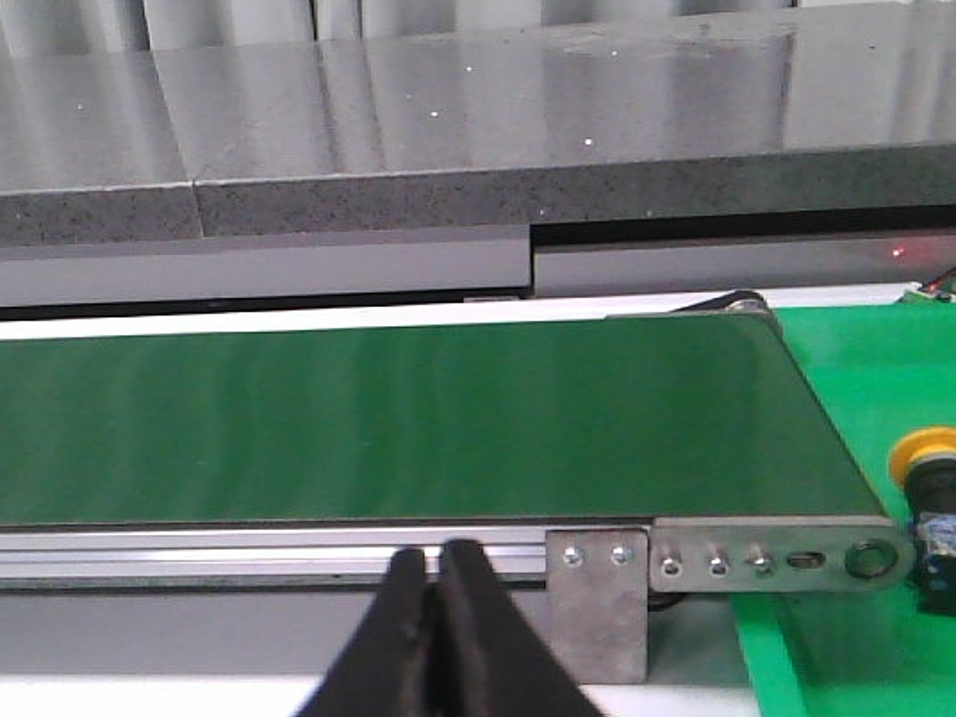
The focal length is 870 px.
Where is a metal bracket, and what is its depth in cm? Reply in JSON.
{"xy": [601, 596], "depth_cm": 28.6}
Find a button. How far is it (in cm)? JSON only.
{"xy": [940, 496], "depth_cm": 33.5}
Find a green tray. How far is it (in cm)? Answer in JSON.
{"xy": [919, 716], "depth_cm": 28.1}
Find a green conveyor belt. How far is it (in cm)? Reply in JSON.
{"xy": [327, 420], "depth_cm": 34.9}
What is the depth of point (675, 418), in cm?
32.9
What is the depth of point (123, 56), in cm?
110.5
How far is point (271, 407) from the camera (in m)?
0.361
